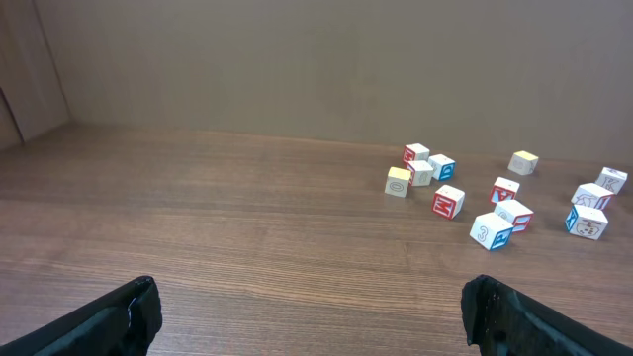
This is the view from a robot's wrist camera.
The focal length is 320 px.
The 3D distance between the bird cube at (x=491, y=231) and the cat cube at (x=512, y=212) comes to 5.5 cm.
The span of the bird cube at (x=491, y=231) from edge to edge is 4.4 cm.
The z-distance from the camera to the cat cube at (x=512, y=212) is 39.3 cm.
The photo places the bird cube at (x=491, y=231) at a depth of 36.5 cm.
